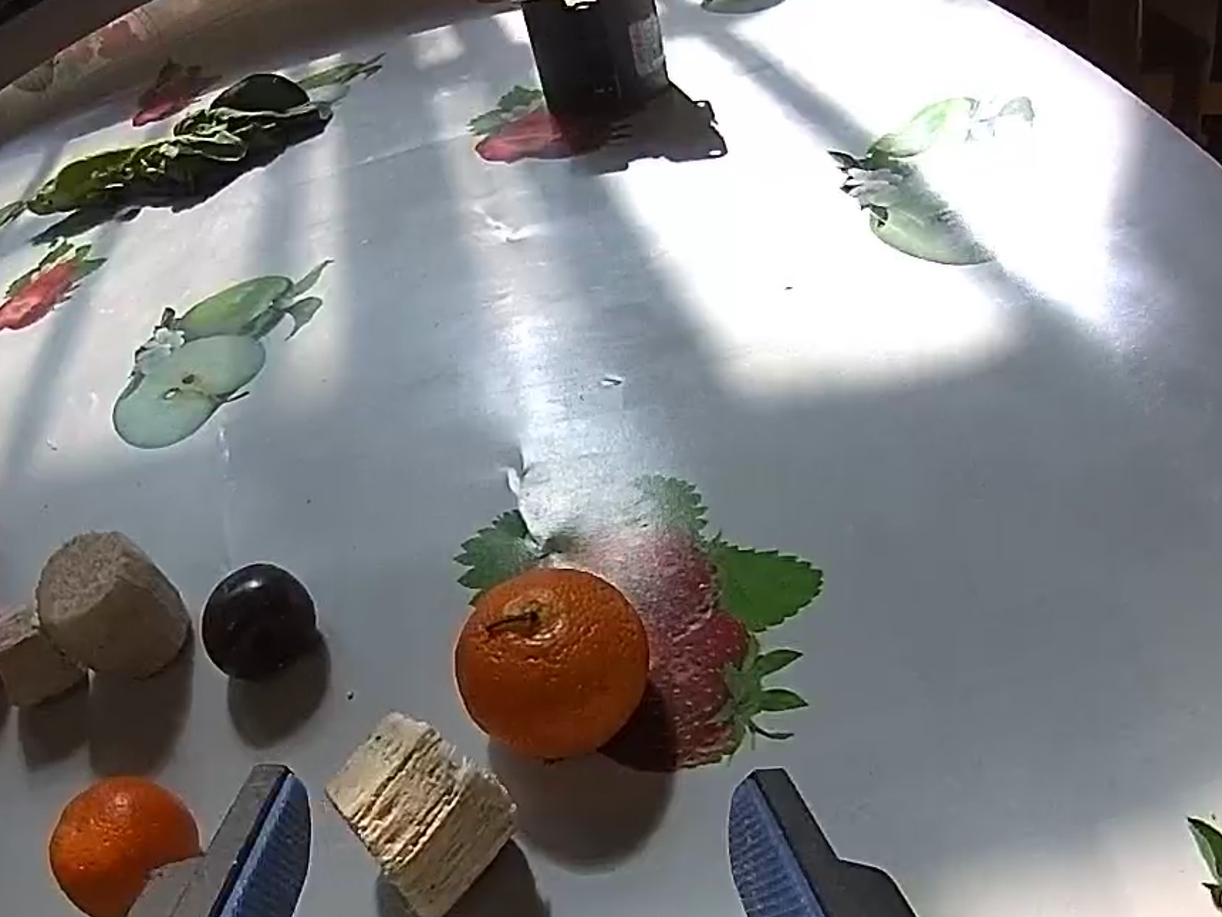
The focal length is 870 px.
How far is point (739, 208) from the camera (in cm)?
26.8
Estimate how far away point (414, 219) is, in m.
0.315
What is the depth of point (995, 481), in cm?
17.7
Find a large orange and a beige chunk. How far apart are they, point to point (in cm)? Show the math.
Large orange: at (552, 661), depth ≈ 14.8 cm
Beige chunk: at (419, 813), depth ≈ 13.6 cm
Offset in the image plane ≈ 3.2 cm
Depth offset = 14.8 - 13.6 = 1.2 cm
Straight-line distance = sqrt(offset in the image plane^2 + depth offset^2) = sqrt(3.2^2 + 1.2^2) = 3.4 cm
